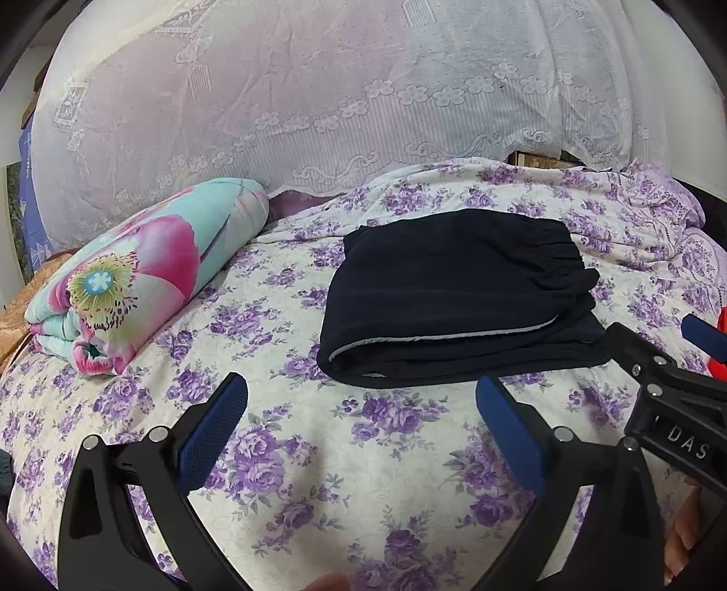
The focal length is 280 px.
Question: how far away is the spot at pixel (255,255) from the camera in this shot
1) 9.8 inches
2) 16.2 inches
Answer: 2) 16.2 inches

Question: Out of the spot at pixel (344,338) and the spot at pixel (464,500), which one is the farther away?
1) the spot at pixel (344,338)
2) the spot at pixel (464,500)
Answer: 1) the spot at pixel (344,338)

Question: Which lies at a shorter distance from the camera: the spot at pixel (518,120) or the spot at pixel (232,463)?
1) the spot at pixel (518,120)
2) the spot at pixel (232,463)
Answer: 2) the spot at pixel (232,463)

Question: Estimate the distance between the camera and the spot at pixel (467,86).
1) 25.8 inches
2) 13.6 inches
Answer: 2) 13.6 inches

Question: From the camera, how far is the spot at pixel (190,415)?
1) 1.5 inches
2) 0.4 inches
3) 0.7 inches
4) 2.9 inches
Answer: 4) 2.9 inches

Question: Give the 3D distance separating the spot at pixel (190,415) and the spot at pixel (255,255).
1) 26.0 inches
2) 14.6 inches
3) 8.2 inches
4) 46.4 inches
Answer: 2) 14.6 inches

